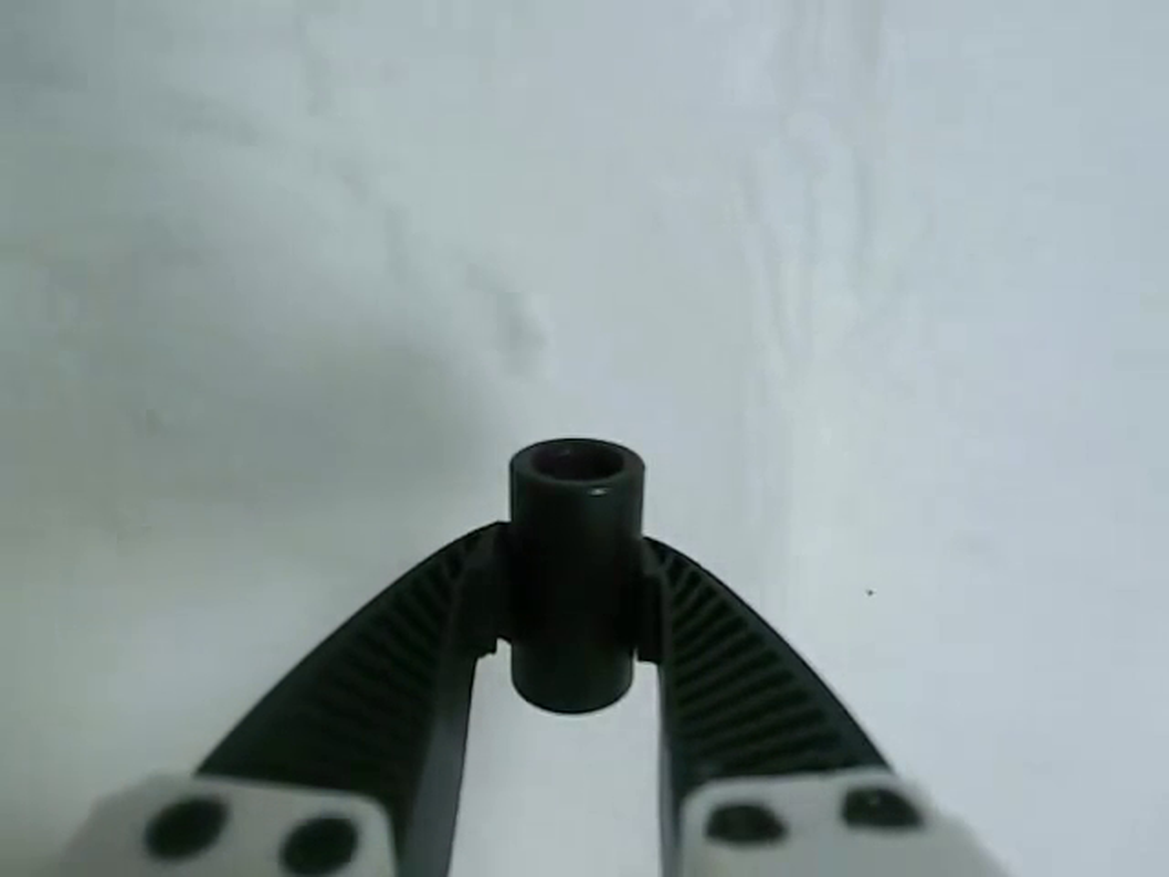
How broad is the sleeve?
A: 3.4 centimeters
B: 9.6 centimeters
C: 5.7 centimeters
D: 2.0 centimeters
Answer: D
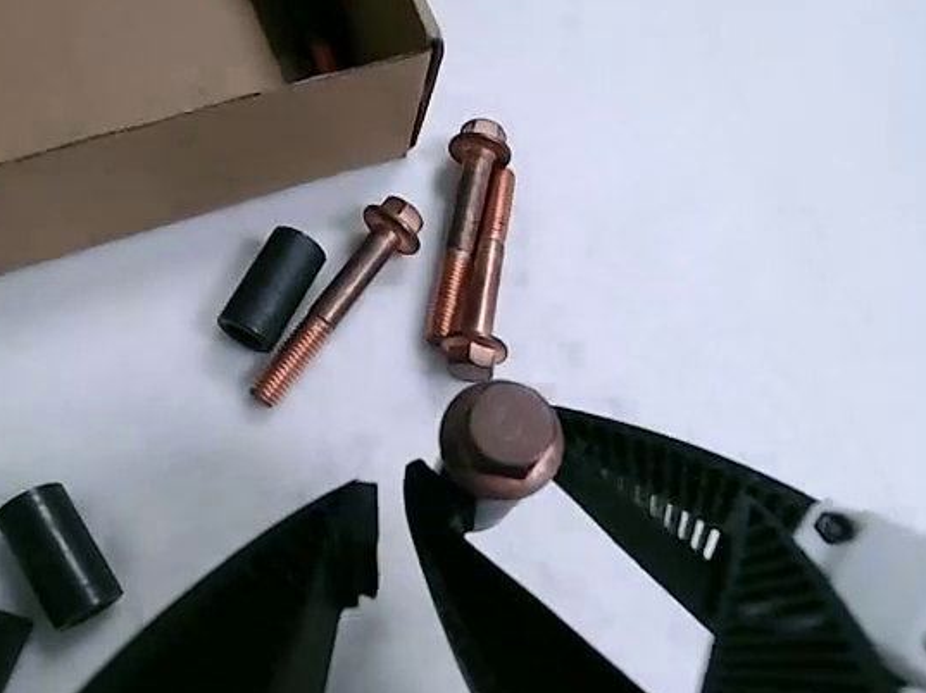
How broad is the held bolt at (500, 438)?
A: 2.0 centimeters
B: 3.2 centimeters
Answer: A
